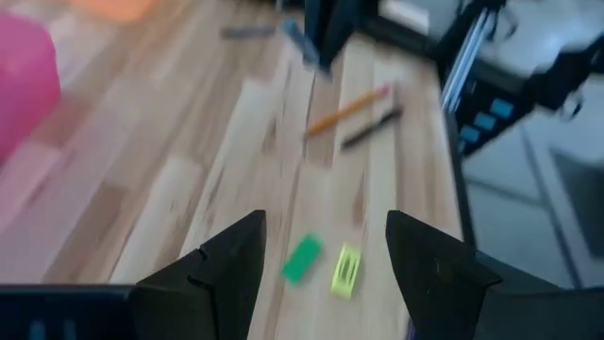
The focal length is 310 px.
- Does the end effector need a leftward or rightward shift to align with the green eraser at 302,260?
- Left for the green eraser at 302,260.
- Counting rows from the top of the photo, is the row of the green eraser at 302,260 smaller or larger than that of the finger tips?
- The row number is larger for the green eraser at 302,260.
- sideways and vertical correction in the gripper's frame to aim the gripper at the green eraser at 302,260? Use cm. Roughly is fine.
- Shift 1 centimetre left and 13 centimetres down.
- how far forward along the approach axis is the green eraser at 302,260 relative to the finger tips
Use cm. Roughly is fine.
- I'd say 16 centimetres.
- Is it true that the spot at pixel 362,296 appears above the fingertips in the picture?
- No.
